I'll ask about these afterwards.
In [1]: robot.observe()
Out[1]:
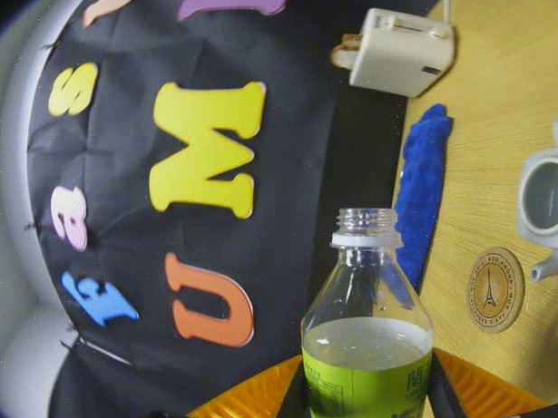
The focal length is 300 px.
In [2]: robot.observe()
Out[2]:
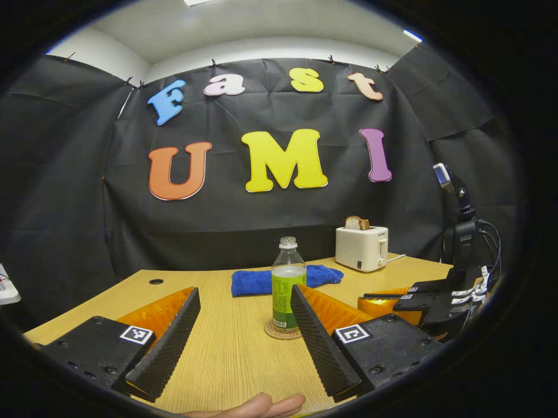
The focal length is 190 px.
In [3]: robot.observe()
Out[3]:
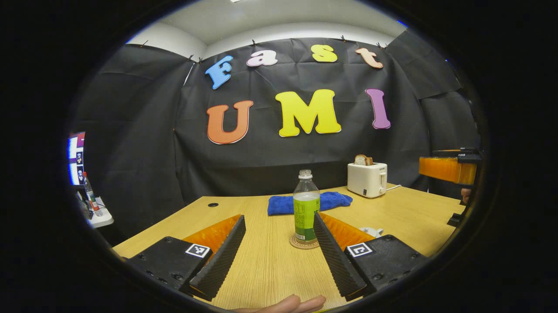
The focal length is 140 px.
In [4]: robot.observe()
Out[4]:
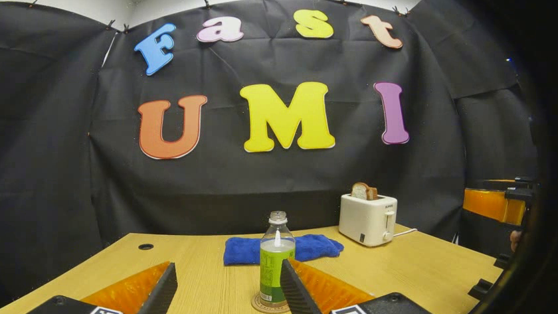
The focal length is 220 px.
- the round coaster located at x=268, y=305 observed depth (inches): 11.2
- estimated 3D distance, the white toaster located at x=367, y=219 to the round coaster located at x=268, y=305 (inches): 16.1
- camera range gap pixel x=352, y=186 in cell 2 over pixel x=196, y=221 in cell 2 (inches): 4.4
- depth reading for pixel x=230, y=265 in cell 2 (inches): 25.8
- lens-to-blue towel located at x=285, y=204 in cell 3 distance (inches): 20.1
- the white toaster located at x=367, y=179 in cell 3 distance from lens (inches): 19.3
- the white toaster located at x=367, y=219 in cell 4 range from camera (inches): 22.4
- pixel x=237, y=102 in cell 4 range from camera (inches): 28.5
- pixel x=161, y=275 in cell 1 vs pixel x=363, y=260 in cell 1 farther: pixel x=161, y=275 in cell 1
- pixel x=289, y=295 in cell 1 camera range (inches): 25.2
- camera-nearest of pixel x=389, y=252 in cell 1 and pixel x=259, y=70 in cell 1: pixel x=389, y=252 in cell 1
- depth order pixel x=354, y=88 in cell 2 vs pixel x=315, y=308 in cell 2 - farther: pixel x=354, y=88 in cell 2
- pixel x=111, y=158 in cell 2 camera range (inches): 21.4
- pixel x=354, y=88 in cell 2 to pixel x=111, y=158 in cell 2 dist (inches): 51.5
